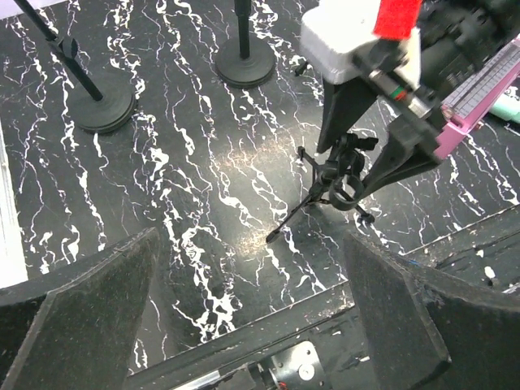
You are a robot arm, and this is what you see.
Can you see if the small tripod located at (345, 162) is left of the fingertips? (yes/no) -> no
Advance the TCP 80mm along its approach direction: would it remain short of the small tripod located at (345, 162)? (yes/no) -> yes
